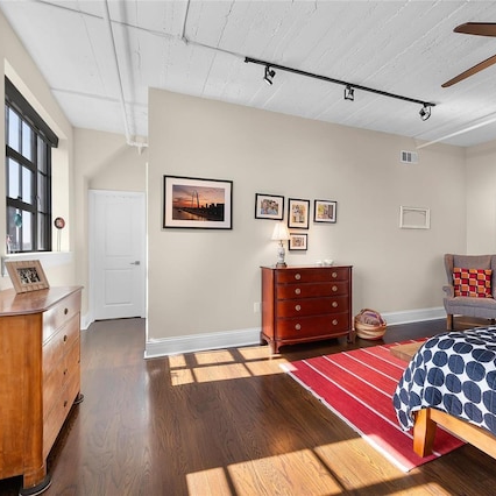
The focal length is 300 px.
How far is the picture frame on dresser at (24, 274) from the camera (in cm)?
206.9
